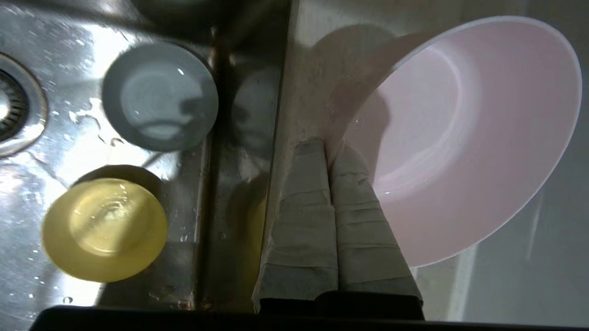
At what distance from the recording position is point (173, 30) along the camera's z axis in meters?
0.38

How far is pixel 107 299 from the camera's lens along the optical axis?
38.7cm

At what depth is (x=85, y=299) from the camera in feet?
1.25

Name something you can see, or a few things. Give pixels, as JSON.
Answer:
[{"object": "pink bowl", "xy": [459, 138]}]
